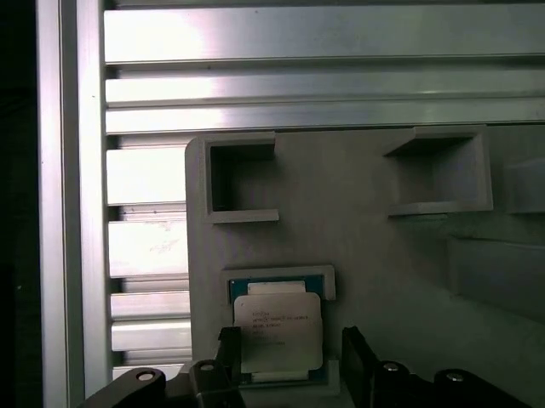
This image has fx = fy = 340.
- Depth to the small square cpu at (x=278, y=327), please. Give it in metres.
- 0.164 metres
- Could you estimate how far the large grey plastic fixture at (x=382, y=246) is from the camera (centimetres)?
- 18.3 centimetres
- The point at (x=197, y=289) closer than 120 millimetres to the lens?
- no
